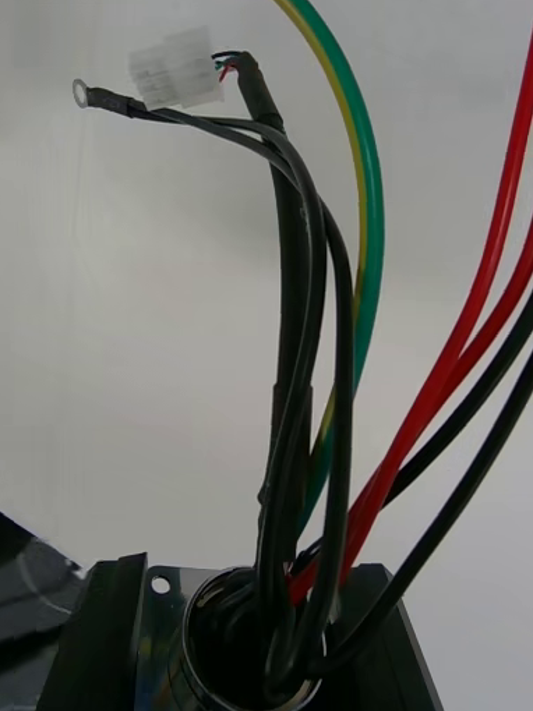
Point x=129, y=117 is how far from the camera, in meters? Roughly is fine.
Roughly 0.26 meters
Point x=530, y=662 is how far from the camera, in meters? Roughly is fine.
Roughly 0.25 meters
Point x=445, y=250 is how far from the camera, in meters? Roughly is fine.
Roughly 0.22 meters
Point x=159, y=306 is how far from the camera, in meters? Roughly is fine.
Roughly 0.28 meters
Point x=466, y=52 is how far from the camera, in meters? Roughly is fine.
Roughly 0.20 meters
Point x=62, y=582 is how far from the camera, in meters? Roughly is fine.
Roughly 0.39 meters
